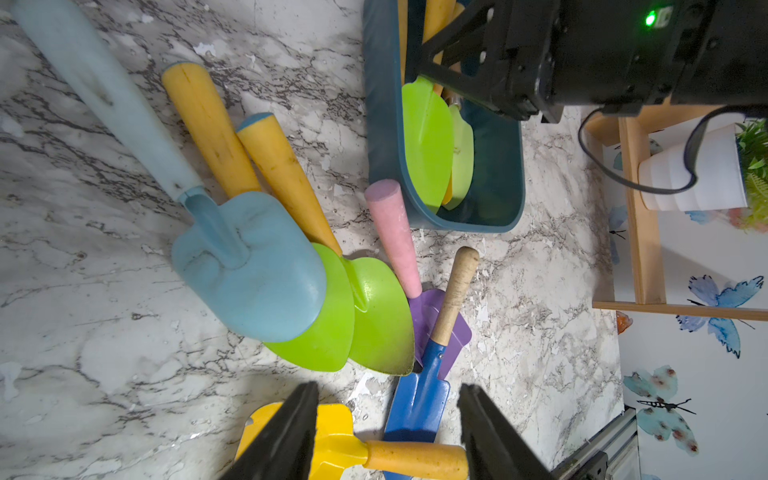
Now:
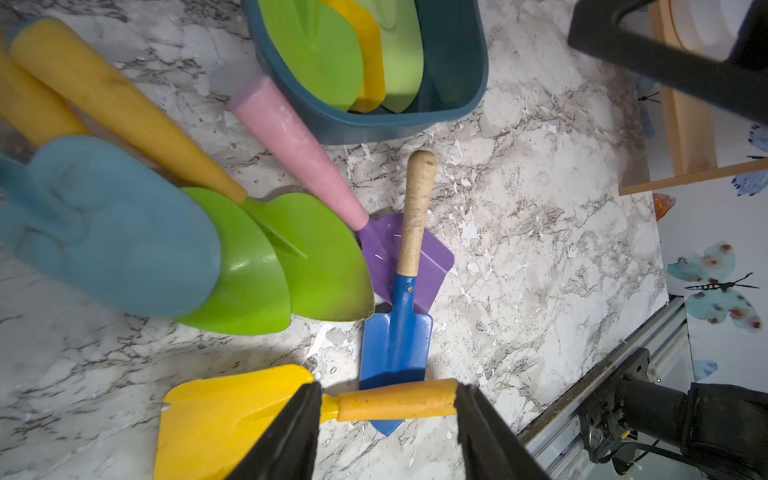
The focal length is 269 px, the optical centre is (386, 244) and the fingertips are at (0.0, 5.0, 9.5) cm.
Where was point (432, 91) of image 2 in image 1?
[475, 201]
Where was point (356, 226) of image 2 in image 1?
[411, 295]
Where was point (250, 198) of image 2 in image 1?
[342, 256]
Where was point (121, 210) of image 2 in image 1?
[274, 252]
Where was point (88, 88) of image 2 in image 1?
[278, 162]
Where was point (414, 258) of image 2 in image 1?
[448, 330]
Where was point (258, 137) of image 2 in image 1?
[377, 220]
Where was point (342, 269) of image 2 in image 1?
[393, 327]
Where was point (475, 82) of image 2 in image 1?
[515, 208]
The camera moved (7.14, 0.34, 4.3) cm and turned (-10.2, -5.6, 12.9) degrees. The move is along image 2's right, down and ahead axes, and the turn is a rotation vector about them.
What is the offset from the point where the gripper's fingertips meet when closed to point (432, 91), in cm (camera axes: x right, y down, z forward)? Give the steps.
Match in image 1: (475, 201)
Lens distortion: small
With the camera's turn undone = (475, 201) rotated by (10.2, 5.6, -12.9) degrees = (492, 123)
Shift in x = 492 - 432 = 60 px
Pixels from centre = 492 - 386 = 106 px
Depth = (focal length · move right - pixels from centre · move ahead) / shift = (269 · 7.14 - 106 · 4.3) / 60 = (1920.66 - 455.8) / 60 = 1464.86 / 60 = 24.4 cm
Right of the camera ≈ 4.1 cm
Down from the camera ≈ -13.0 cm
From the fingertips = (right, down, depth) - fingertips = (4.1, -13.0, 24.4) - (0.0, 5.0, 9.5) = (4.1, -18.0, 14.9) cm
Between the fingers? no
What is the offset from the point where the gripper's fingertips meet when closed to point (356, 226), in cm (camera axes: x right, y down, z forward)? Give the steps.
Match in image 1: (411, 295)
Lens distortion: small
With the camera's turn undone = (411, 295) rotated by (10.2, 5.6, -12.9) degrees = (443, 237)
Shift in x = 443 - 356 = 87 px
Pixels from centre = 443 - 386 = 57 px
Depth = (focal length · move right - pixels from centre · move ahead) / shift = (269 · 7.14 - 57 · 4.3) / 87 = (1920.66 - 245.1) / 87 = 1675.56 / 87 = 19.3 cm
Right of the camera = (x - centre x) · depth / focal length = (356 - 386) · 19.3 / 269 = -2.2 cm
Down from the camera = (y - centre y) · depth / focal length = (226 - 244) · 19.3 / 269 = -1.3 cm
From the fingertips = (right, down, depth) - fingertips = (-2.2, -1.3, 19.3) - (0.0, 5.0, 9.5) = (-2.2, -6.3, 9.8) cm
Between the fingers? no
